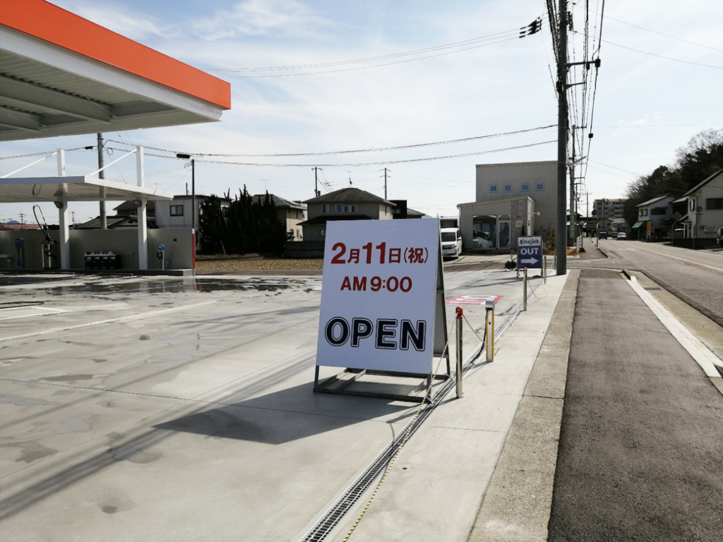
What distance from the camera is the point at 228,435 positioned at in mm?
4973

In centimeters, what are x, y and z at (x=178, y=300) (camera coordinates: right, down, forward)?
(-550, 88, 1602)

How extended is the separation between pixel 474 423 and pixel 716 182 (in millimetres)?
74846

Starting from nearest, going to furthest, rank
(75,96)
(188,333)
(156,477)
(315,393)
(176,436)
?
(156,477), (176,436), (315,393), (188,333), (75,96)

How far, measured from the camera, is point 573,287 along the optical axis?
18250 millimetres

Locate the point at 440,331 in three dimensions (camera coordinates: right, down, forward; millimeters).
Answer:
(1012, 769, 6773)

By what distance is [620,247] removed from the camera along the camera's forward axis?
56688mm

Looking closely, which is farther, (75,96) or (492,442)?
(75,96)

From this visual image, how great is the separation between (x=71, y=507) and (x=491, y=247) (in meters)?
41.8

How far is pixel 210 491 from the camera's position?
12.6 ft

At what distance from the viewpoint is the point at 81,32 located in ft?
34.2

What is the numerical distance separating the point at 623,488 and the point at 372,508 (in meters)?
1.83

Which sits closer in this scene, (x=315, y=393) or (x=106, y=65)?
(x=315, y=393)

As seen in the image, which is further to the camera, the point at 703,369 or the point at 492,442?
the point at 703,369

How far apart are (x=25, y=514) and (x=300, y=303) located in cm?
1122

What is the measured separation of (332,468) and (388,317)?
2298mm

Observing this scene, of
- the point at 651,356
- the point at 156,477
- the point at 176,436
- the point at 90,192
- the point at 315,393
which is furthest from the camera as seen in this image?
the point at 90,192

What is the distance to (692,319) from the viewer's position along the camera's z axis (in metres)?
12.2

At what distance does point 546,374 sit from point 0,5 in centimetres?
1036

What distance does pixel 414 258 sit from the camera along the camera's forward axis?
630 centimetres

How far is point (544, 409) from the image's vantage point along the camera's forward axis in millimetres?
5613

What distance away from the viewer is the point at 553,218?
5091cm

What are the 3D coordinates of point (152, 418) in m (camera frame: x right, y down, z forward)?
(-2.15, 1.52, 5.47)
